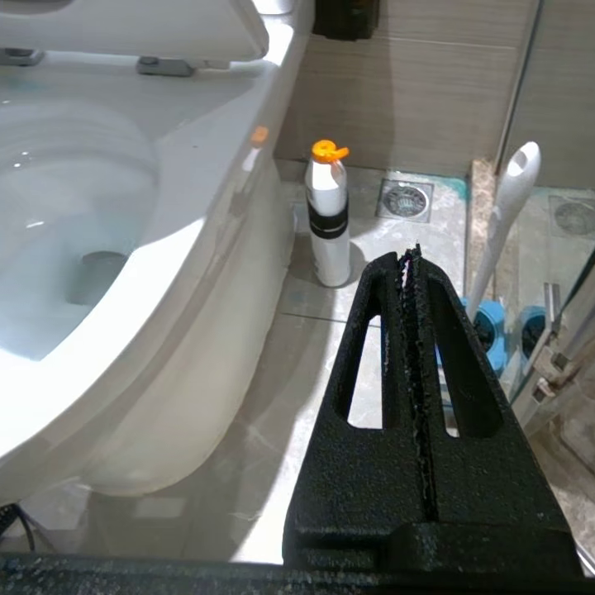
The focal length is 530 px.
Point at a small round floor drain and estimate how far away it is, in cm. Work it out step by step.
Position in the image: (403, 199)
Edges: (383, 202), (427, 202)
Apparent size = 427 − 383 = 44 px
Physical size ≈ 8.0 cm
Distance from the camera = focal length × physical size ÷ apparent size = 530 × 8.0 ÷ 44 = 96.4 cm
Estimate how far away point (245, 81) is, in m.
0.535
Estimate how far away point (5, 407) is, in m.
0.341
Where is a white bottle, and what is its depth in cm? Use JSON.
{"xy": [326, 172], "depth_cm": 68.6}
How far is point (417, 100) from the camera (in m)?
0.882
